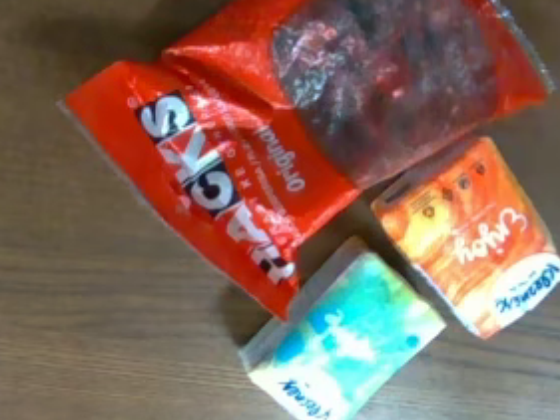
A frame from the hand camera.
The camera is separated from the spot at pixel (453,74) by 24.9 centimetres.
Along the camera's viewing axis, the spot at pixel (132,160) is 23.4 centimetres out.
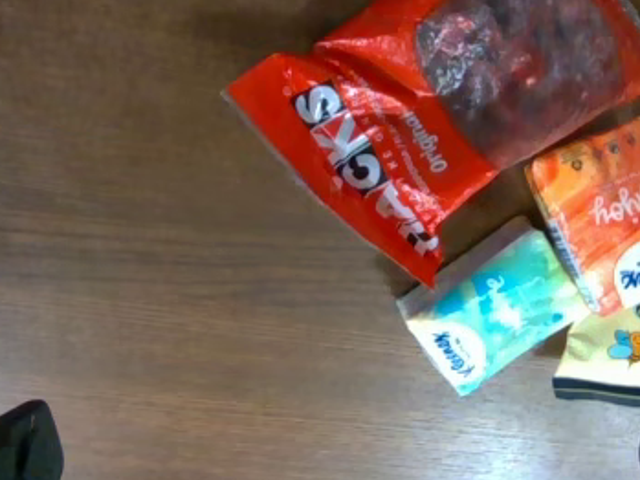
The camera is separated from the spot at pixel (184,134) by 26.3 centimetres.
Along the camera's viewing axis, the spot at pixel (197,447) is 31.5 centimetres out.
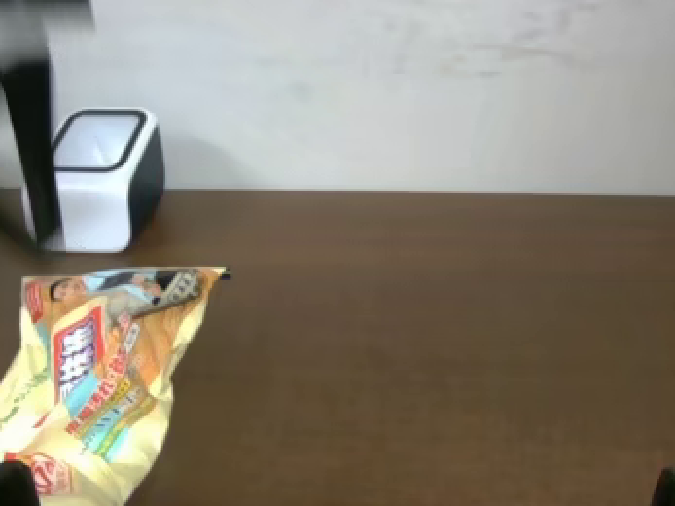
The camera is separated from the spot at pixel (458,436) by 33.5 centimetres.
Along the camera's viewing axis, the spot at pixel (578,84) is 57.1 centimetres out.
